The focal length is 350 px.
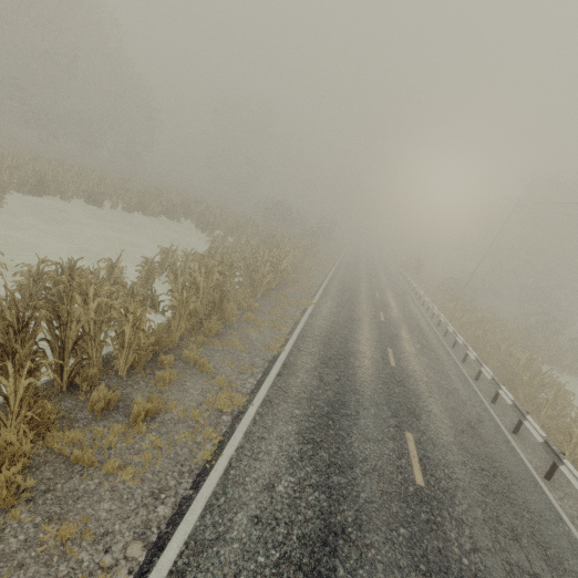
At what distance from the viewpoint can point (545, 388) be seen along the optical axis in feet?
55.6

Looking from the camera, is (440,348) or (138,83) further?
(138,83)

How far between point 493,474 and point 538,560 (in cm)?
216

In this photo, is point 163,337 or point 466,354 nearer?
point 163,337

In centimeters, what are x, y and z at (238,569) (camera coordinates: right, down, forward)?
(-60, 341, 442)

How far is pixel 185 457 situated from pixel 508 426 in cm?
1079

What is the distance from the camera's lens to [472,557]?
5.67m

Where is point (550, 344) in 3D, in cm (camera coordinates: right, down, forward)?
(2016, 429, 2650)

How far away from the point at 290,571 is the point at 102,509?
2562 millimetres

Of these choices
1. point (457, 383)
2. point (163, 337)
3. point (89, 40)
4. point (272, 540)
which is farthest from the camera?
point (89, 40)

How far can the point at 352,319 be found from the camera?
54.1ft

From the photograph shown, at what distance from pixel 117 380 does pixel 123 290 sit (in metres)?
3.33

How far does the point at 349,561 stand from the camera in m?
4.92

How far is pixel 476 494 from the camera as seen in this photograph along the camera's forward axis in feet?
23.8

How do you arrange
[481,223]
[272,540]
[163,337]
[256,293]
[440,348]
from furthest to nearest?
[481,223]
[440,348]
[256,293]
[163,337]
[272,540]

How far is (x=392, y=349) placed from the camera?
46.8ft

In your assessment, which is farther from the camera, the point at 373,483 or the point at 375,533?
the point at 373,483

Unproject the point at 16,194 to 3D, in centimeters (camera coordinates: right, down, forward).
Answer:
(-1431, -500, 1916)

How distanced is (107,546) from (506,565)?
6059 millimetres

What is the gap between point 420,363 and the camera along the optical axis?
13.8 meters

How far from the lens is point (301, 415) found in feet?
25.9

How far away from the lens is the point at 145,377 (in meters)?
7.72
